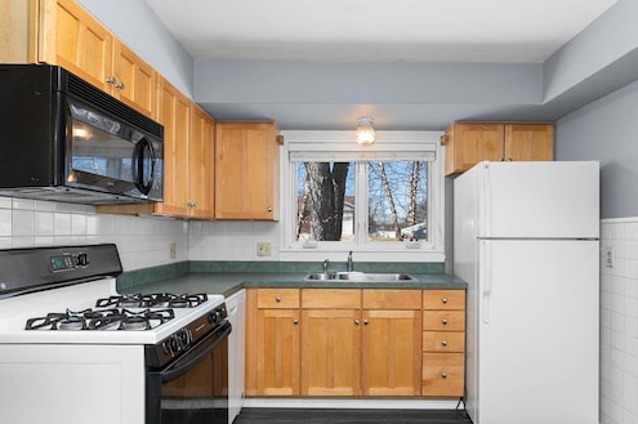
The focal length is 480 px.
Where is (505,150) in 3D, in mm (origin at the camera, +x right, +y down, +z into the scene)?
(1368, -451, 3450)

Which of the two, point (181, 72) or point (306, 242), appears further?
point (306, 242)

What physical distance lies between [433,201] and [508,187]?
110cm

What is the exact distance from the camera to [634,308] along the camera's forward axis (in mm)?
2457

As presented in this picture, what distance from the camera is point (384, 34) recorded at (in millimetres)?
2708

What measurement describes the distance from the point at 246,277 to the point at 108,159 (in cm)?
187

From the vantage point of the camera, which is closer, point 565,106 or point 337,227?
point 565,106

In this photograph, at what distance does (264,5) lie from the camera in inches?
95.8

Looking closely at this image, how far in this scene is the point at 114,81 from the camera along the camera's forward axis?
82.1 inches

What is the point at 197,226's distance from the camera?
3923 millimetres

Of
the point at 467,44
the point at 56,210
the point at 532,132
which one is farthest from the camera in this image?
the point at 532,132

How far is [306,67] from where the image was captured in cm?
315

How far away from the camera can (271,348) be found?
3211mm

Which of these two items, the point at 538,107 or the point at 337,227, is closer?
the point at 538,107

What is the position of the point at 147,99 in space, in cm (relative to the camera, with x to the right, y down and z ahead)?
(-85, -55, 245)

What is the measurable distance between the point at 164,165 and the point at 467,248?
1.94 m

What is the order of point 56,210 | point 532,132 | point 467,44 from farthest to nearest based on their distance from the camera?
point 532,132
point 467,44
point 56,210

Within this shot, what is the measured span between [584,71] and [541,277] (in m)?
1.16

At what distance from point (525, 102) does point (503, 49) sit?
1.30 ft

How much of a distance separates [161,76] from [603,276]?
9.09 feet

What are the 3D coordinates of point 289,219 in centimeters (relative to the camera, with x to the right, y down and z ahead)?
(-24, 7, 391)

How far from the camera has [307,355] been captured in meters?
3.19

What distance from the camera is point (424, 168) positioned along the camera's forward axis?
3.92m
